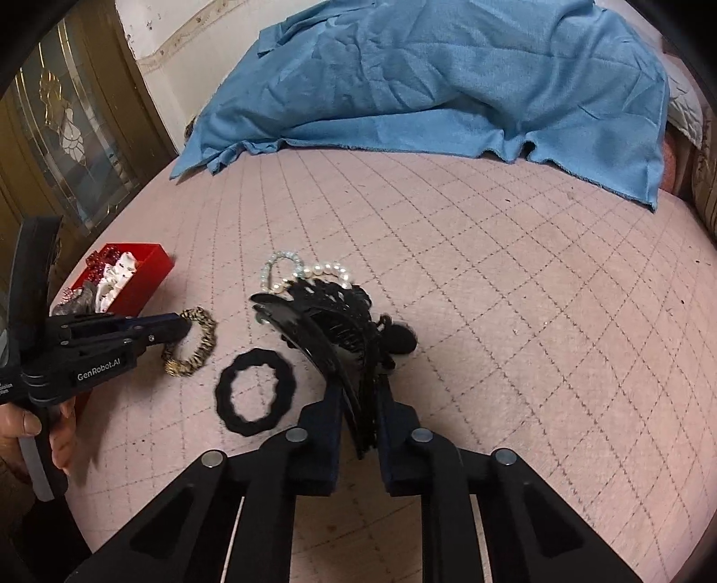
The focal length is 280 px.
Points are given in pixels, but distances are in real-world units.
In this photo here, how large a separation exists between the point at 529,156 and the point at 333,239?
289 millimetres

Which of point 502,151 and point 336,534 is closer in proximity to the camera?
point 336,534

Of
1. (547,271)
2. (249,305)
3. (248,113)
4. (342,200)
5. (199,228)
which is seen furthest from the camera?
(248,113)

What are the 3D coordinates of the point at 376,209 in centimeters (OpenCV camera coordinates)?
(2.2, -9.5, 24.9)

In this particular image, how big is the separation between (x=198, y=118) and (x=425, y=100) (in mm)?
588

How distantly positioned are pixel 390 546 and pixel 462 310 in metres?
0.143

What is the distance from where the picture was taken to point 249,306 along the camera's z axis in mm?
208

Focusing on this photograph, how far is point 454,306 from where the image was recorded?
170mm

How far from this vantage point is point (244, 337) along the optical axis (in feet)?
0.624

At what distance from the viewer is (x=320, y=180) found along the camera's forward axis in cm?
31.1

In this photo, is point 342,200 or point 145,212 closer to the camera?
point 342,200

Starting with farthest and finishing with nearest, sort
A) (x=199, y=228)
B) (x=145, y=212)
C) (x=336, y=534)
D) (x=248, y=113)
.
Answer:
(x=145, y=212)
(x=248, y=113)
(x=199, y=228)
(x=336, y=534)

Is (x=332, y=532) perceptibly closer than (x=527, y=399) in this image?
Yes

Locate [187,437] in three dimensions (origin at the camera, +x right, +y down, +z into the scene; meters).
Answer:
(-0.111, 0.085, 0.145)

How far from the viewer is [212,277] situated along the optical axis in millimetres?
241

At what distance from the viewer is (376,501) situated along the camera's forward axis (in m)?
0.111

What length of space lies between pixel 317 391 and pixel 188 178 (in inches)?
23.85

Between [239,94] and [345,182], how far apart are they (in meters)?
0.397

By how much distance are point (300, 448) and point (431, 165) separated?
0.321 metres

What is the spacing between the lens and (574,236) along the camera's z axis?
0.589 feet

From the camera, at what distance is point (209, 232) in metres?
0.299

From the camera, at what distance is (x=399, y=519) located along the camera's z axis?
102 mm

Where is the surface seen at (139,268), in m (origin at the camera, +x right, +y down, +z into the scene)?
(-0.233, -0.045, 0.230)
